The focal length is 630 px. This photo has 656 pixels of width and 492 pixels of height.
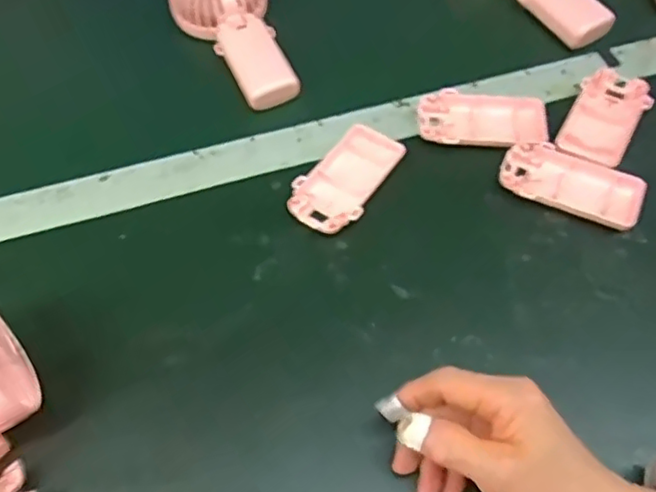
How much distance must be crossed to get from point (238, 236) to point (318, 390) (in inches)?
4.87

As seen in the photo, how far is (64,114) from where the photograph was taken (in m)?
0.66

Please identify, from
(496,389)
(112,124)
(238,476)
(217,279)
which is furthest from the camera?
(112,124)

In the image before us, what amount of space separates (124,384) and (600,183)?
36.6 cm

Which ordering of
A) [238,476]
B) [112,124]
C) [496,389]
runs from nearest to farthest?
[496,389] < [238,476] < [112,124]

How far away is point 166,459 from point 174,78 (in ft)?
1.35

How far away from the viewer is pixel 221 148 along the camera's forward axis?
50.7 cm

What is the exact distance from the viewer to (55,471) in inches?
15.13

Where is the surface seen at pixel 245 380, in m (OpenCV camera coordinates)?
(-0.055, 0.090, 0.422)

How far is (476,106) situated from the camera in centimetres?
50.7

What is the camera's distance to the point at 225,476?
39.8cm

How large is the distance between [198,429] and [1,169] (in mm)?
393

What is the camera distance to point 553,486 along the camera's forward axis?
29.8 centimetres

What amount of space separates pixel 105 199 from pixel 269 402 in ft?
0.65

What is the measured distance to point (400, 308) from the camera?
423mm

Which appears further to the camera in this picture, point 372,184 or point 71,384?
point 372,184

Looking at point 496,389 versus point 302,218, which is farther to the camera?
point 302,218

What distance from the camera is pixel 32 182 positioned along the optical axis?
0.65 meters

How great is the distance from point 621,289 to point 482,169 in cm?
12.9

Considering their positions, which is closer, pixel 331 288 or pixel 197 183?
pixel 331 288

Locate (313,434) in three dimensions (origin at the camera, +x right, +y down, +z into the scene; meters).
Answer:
(-0.009, 0.121, 0.406)

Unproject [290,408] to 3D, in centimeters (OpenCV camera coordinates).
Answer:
(-2.5, 10.6, 41.4)

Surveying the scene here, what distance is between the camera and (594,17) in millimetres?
558
